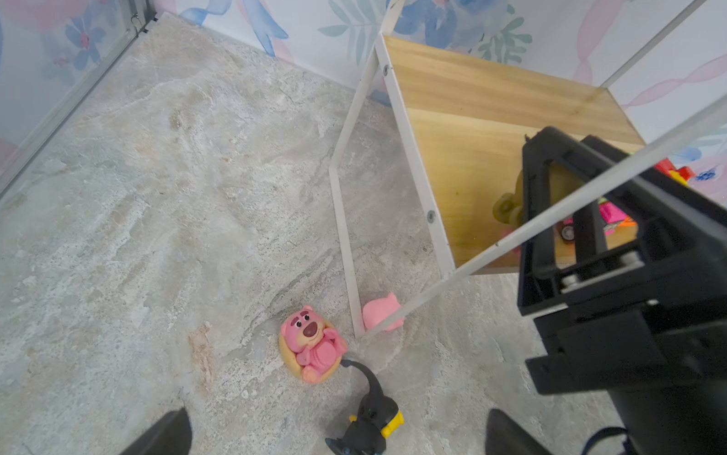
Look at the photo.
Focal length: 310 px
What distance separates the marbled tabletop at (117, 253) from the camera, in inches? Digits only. 10.1
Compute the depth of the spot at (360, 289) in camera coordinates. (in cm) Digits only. 33.2
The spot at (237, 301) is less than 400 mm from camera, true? yes
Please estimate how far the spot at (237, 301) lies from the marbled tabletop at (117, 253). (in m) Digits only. 0.114
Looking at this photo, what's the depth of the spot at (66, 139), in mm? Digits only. 287
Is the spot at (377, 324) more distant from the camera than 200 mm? yes
